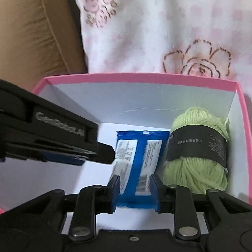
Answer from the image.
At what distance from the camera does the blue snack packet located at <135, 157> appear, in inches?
approximately 9.7 in
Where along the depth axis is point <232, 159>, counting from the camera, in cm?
approximately 18.3 cm
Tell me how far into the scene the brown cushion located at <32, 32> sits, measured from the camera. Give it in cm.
approximately 25.4 cm
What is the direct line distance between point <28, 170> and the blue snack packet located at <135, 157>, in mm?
approximately 167 mm
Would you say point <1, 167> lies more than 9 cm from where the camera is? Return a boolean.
true
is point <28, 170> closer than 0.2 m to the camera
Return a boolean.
false
